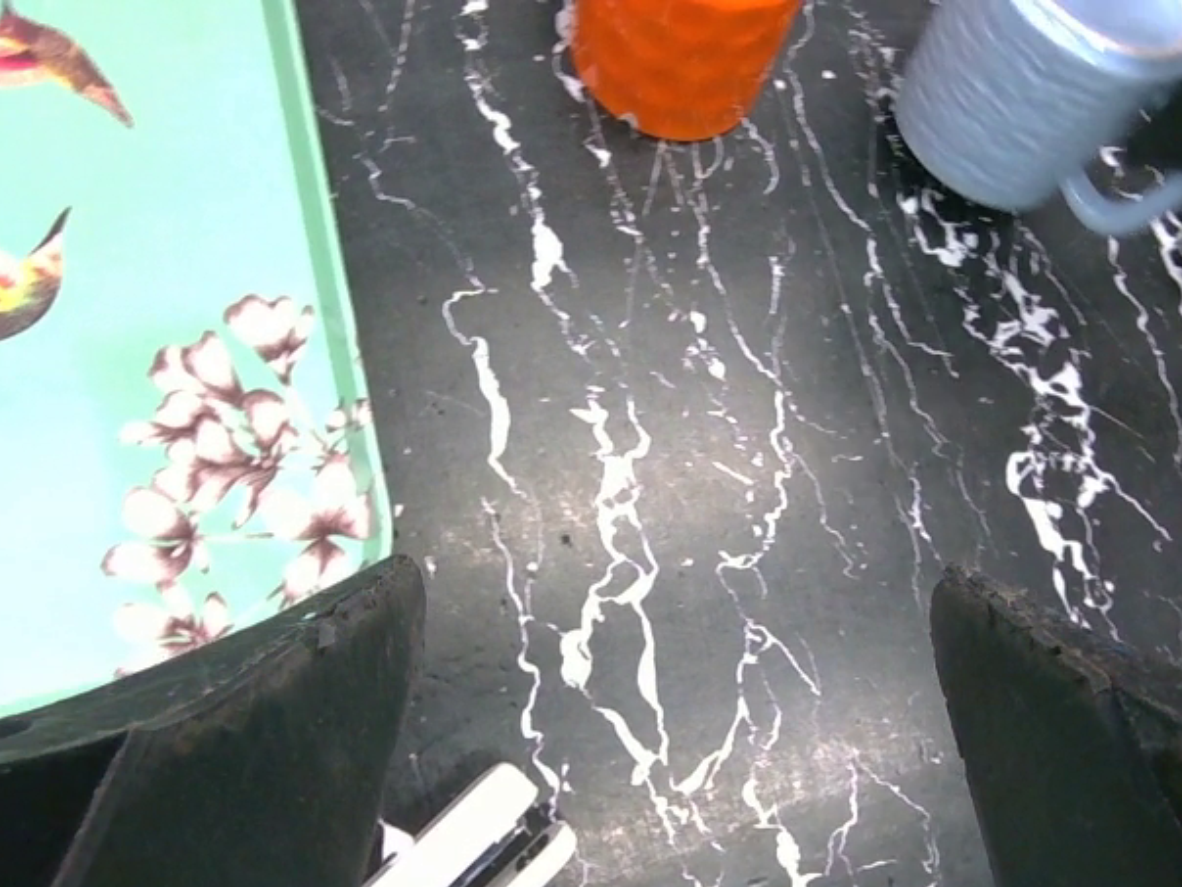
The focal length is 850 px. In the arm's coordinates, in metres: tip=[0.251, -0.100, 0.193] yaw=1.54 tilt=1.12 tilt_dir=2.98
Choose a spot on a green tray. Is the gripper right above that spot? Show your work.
Green tray: pixel (132, 494)
Spot straight below the gripper: (551, 628)
Gap right in the image ≈ -0.145 m
Gap up in the image ≈ 0.042 m
Image right, in the arm's axes = (cos(yaw), sin(yaw)) = (cos(1.54), sin(1.54)) = (0.031, 1.000)
Image up, in the arm's axes = (-sin(yaw), cos(yaw)) = (-1.000, 0.031)
Move = gap right × image right + gap up × image up = -0.145 × (0.031, 1.000) + 0.042 × (-1.000, 0.031) = (-0.046, -0.144) m
New position = tip + move = (0.251, -0.100) + (-0.046, -0.144) = (0.205, -0.244) m
Distance to move = √((-0.046)² + (-0.144)²) = 0.151 m
Lined up (within 0.02 m)? 0.151 ≥ 0.02, so no
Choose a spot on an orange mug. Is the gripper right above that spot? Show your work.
Orange mug: pixel (672, 57)
Spot straight below the gripper: (551, 628)
Gap right in the image ≈ 0.030 m
Gap up in the image ≈ 0.215 m
Image right, in the arm's axes = (cos(yaw), sin(yaw)) = (cos(1.54), sin(1.54)) = (0.031, 1.000)
Image up, in the arm's axes = (-sin(yaw), cos(yaw)) = (-1.000, 0.031)
Move = gap right × image right + gap up × image up = 0.030 × (0.031, 1.000) + 0.215 × (-1.000, 0.031) = (-0.214, 0.037) m
New position = tip + move = (0.251, -0.100) + (-0.214, 0.037) = (0.037, -0.063) m
Distance to move = √((-0.214)² + 0.037²) = 0.217 m
Lined up (within 0.02 m)? 0.217 ≥ 0.02, so no
